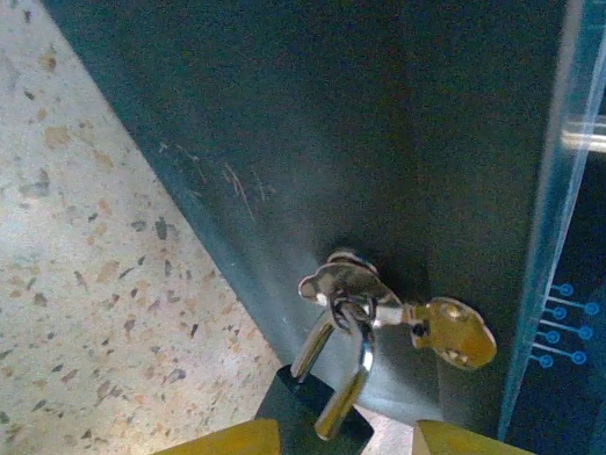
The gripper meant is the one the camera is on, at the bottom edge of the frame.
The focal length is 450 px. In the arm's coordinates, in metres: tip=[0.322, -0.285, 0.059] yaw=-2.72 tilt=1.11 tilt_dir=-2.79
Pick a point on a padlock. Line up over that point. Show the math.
Padlock: pixel (324, 434)
Where the gripper would land: (335, 440)
Offset right in the picture: about -0.004 m
Offset up in the picture: about 0.004 m
Picture right, in the arm's axes = (cos(yaw), sin(yaw)) = (cos(-2.72), sin(-2.72)) = (-0.912, -0.409)
Picture up, in the arm's axes = (-sin(yaw), cos(yaw)) = (0.409, -0.912)
Move = offset right * picture right + offset up * picture up = -0.004 * (-0.912, -0.409) + 0.004 * (0.409, -0.912) = (0.005, -0.002) m
New position = tip + move = (0.322, -0.285) + (0.005, -0.002) = (0.327, -0.287) m
Distance to move = sqrt(0.005^2 + (-0.002)^2) = 0.005 m
Lined up to begin with (within 0.02 m)? 0.005 < 0.02, so yes
